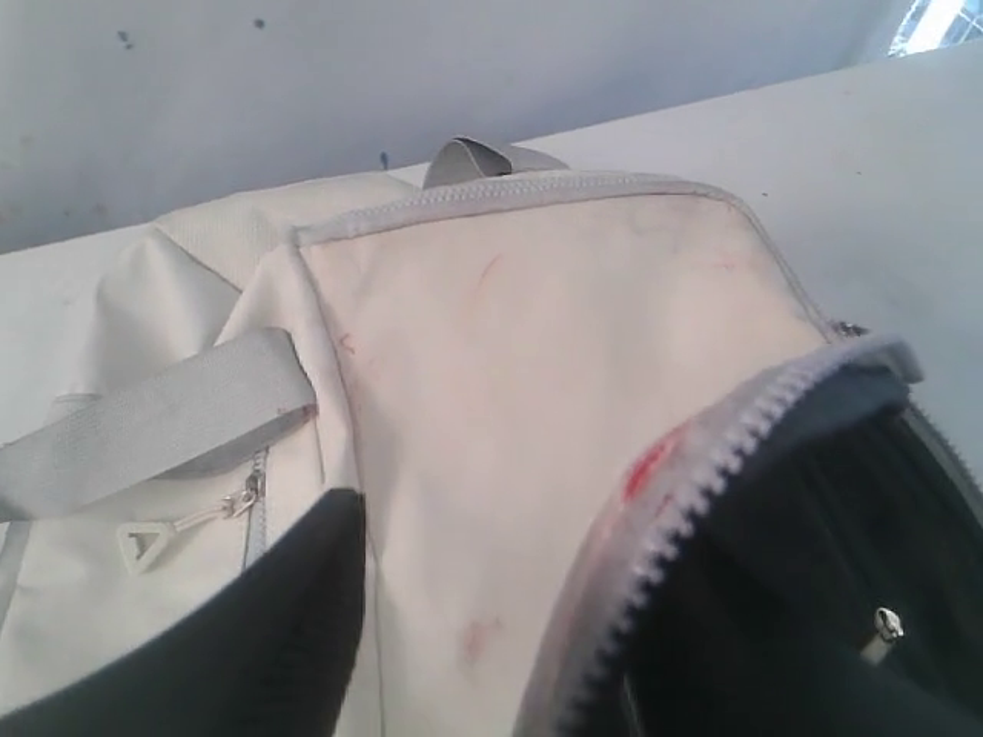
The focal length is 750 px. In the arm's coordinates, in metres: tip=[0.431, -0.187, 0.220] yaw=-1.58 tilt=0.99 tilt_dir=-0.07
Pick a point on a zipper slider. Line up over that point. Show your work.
Zipper slider: at (888, 628)
Where the gripper would land: (444, 712)
Gap right in the image ≈ 0.173 m
Gap up in the image ≈ 0.039 m
Image right, in the arm's axes = (cos(yaw), sin(yaw)) = (cos(-1.58), sin(-1.58)) = (-0.009, -1.000)
Image up, in the arm's axes = (-sin(yaw), cos(yaw)) = (1.000, -0.009)
Move = gap right × image right + gap up × image up = 0.173 × (-0.009, -1.000) + 0.039 × (1.000, -0.009) = (0.037, -0.173) m
New position = tip + move = (0.431, -0.187) + (0.037, -0.173) = (0.468, -0.360) m
Distance to move = √(0.037² + (-0.173)²) = 0.177 m
Lined up before the move (within 0.02 m)? 0.177 ≥ 0.02, so no
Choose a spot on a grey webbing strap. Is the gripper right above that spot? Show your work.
Grey webbing strap: at (192, 421)
Where the gripper would land: (444, 712)
Gap right in the image ≈ -0.111 m
Gap up in the image ≈ 0.118 m
Image right, in the arm's axes = (cos(yaw), sin(yaw)) = (cos(-1.58), sin(-1.58)) = (-0.009, -1.000)
Image up, in the arm's axes = (-sin(yaw), cos(yaw)) = (1.000, -0.009)
Move = gap right × image right + gap up × image up = -0.111 × (-0.009, -1.000) + 0.118 × (1.000, -0.009) = (0.119, 0.110) m
New position = tip + move = (0.431, -0.187) + (0.119, 0.110) = (0.550, -0.077) m
Distance to move = √(0.119² + 0.110²) = 0.162 m
Lined up (within 0.02 m)? 0.162 ≥ 0.02, so no
